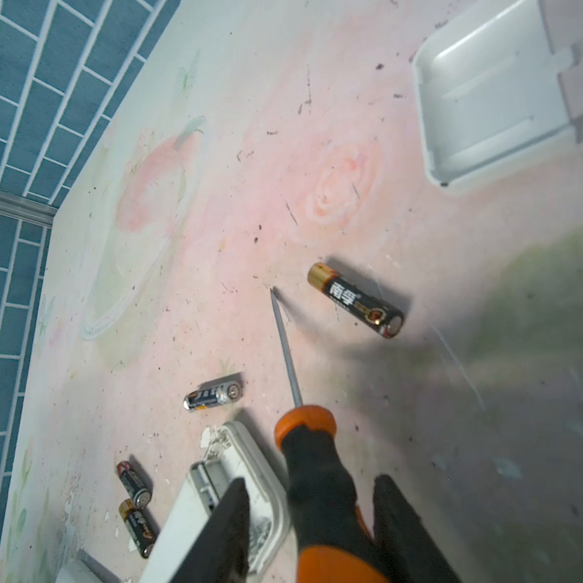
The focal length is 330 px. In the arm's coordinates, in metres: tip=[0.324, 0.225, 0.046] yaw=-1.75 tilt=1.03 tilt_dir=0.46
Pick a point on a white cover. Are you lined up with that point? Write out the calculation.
White cover: at (492, 96)
Spot straight below the gripper: (363, 478)
Offset right in the picture ≈ 0.060 m
Offset up in the picture ≈ 0.112 m
Picture right, in the arm's axes = (cos(yaw), sin(yaw)) = (cos(-1.75), sin(-1.75)) = (-0.178, -0.984)
Picture up, in the arm's axes = (-sin(yaw), cos(yaw)) = (0.984, -0.178)
Move = offset right × picture right + offset up × picture up = 0.060 × (-0.178, -0.984) + 0.112 × (0.984, -0.178) = (0.100, -0.079) m
New position = tip + move = (0.324, 0.225) + (0.100, -0.079) = (0.424, 0.146) m
Length of the move = √(0.100² + (-0.079)²) = 0.127 m
Lined up (within 0.02 m)? 0.127 ≥ 0.02, so no
